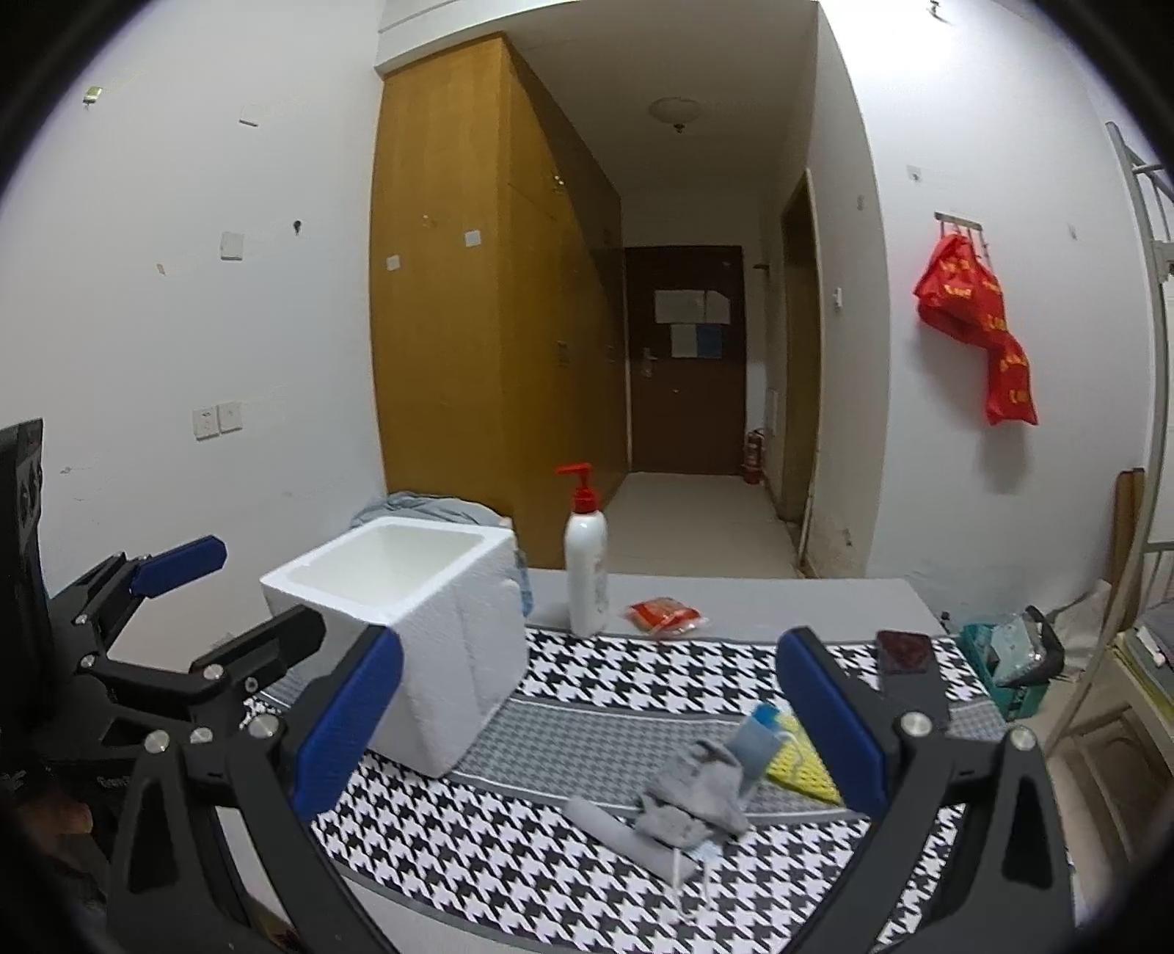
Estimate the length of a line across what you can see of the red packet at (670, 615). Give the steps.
Actual size ~ 8.2 cm
Edges: (631, 621), (698, 611)
Apparent size = sqrt((698 - 631)**2 + (621 - 611)**2) = 68 px
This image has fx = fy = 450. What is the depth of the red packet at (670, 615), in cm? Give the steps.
Distance = focal length * actual size / apparent size = 450 * 8.2 / 68 = 54.3 cm
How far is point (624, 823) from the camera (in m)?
0.27
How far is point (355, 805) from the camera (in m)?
0.27
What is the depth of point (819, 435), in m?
1.94
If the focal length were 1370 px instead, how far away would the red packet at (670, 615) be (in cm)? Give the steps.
Distance = focal length * actual size / apparent size = 1370 * 8.2 / 68 = 165.2 cm
